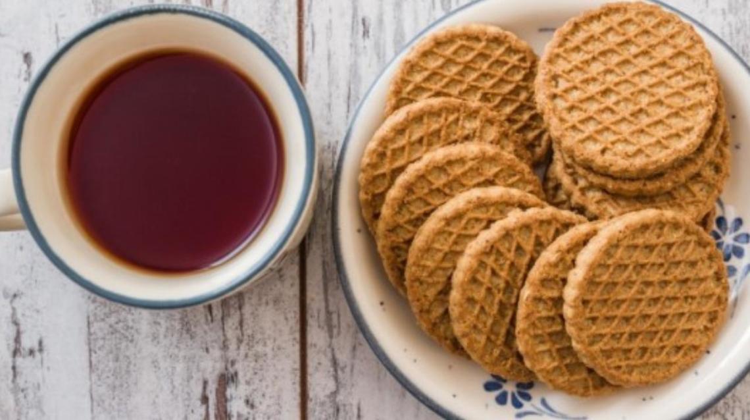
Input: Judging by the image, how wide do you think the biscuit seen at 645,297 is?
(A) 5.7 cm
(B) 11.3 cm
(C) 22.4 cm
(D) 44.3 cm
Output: A
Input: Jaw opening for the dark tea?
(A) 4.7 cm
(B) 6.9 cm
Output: B
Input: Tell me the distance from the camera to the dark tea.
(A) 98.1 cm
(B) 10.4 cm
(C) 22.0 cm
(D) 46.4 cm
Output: D
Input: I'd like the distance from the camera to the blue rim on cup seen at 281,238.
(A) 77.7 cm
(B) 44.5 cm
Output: B
